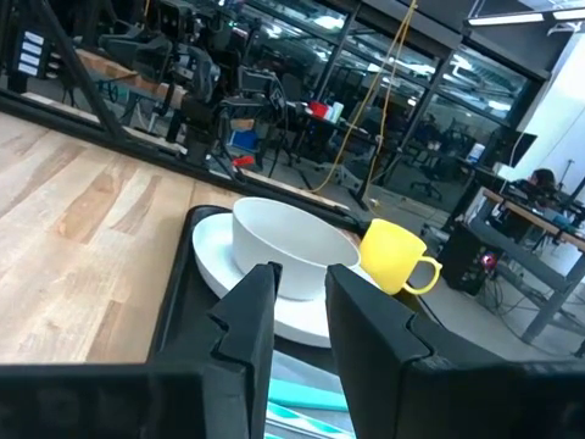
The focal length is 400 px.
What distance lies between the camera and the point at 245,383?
0.196 feet

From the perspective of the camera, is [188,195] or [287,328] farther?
[188,195]

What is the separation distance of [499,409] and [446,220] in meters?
4.642

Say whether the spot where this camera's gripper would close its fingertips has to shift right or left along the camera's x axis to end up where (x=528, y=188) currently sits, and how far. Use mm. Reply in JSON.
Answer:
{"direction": "right", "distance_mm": 2046}

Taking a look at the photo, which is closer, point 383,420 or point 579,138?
point 383,420

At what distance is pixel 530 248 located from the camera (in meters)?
3.370

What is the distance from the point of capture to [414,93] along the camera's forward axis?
4128mm

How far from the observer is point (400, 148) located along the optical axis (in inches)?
168.50

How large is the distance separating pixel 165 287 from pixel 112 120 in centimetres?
42.8

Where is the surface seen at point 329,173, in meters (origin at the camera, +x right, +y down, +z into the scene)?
(0.366, -0.458, 4.011)

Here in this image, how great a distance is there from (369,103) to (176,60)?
3.800m

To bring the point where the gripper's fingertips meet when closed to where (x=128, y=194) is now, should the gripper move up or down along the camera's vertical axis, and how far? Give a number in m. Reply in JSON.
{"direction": "up", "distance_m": 0.054}

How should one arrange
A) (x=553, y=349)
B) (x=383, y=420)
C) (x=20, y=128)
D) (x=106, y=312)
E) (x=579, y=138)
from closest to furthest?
1. (x=383, y=420)
2. (x=106, y=312)
3. (x=20, y=128)
4. (x=553, y=349)
5. (x=579, y=138)

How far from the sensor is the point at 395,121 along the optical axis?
419.8 centimetres

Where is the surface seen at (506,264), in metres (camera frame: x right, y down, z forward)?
(1.759, 0.367, 3.347)

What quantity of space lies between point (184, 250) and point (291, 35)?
3924mm

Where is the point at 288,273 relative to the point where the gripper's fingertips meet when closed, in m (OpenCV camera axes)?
(-0.010, 0.038, 0.310)

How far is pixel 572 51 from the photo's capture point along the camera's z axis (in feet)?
12.022

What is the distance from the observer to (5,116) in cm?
62.2

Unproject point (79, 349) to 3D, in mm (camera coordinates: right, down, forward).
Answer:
(-155, 95, 281)

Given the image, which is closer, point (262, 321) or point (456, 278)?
point (262, 321)

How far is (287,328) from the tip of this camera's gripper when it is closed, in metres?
0.297

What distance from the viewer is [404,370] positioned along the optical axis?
0.059m

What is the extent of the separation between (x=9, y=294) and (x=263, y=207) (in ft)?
0.978

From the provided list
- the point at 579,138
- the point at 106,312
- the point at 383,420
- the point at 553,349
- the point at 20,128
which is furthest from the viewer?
the point at 579,138

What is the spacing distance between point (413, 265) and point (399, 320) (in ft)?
1.718

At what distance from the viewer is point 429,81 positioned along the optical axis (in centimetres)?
409.9
